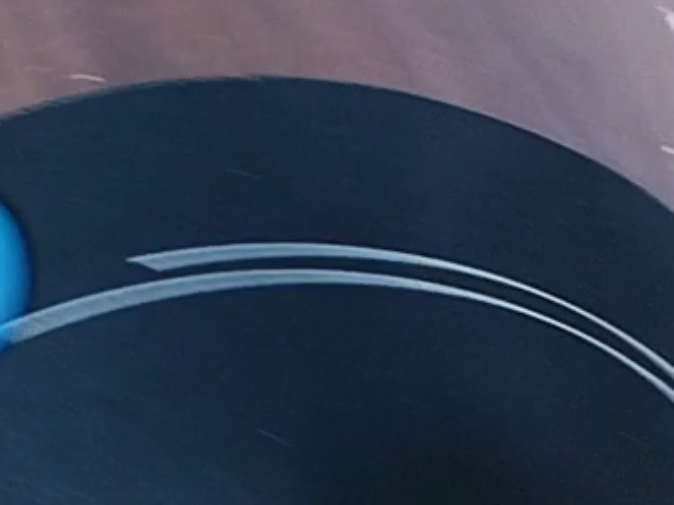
Weighing the black round mat at [490, 388] against point [663, 61] for camera distance, the nearer is the black round mat at [490, 388].
Weighing point [193, 158] against point [395, 0] for camera distance, the nearer is point [193, 158].
Weighing point [653, 287] against point [112, 24] for camera distance, the nearer is point [112, 24].
